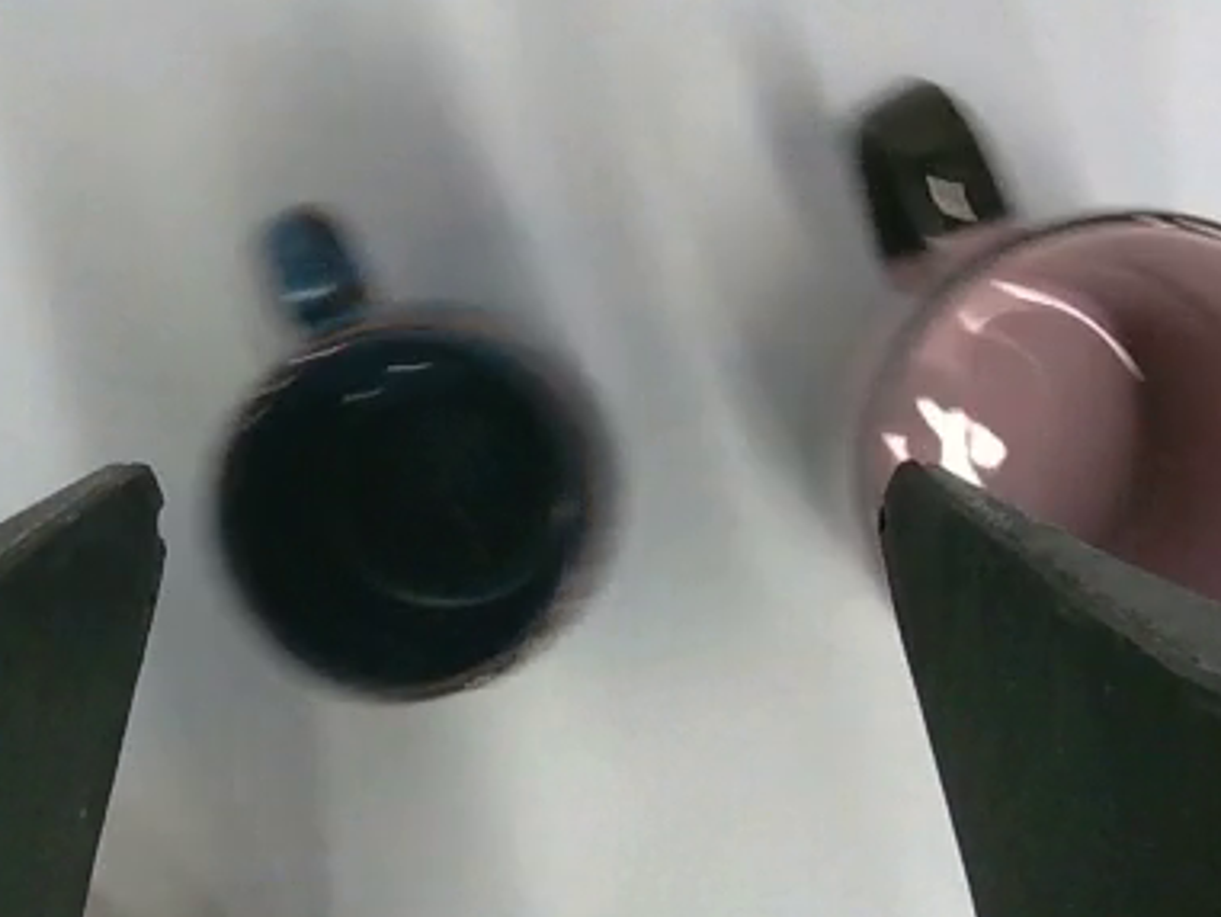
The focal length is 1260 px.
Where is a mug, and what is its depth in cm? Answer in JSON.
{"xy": [411, 485], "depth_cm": 29.4}
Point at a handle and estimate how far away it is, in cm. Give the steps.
Position in the image: (318, 286)
Edges: (293, 208), (332, 327)
Size in the image = √((332 - 293)² + (327 - 208)²) = 125 px
Physical size ≈ 2.6 cm
Distance = focal length · physical size / size in the image = 1260 · 2.6 / 125 = 26.2 cm
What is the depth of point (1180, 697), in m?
0.084
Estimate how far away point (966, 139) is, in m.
0.226
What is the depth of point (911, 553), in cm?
14.3
